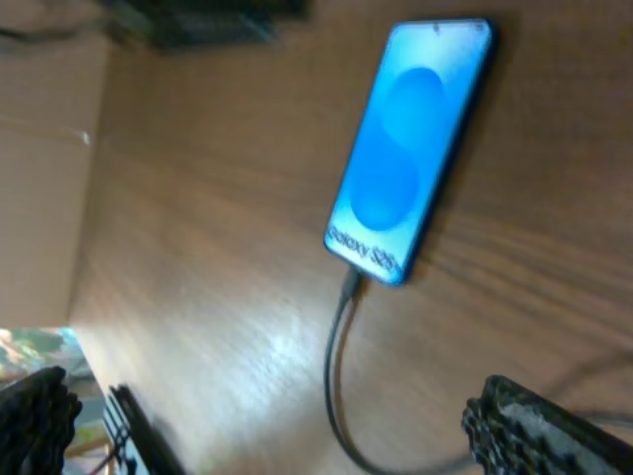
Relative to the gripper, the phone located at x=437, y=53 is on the right.
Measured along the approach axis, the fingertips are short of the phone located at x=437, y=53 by 0.204 m.
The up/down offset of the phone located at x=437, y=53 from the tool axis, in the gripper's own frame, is 0.065 m up.
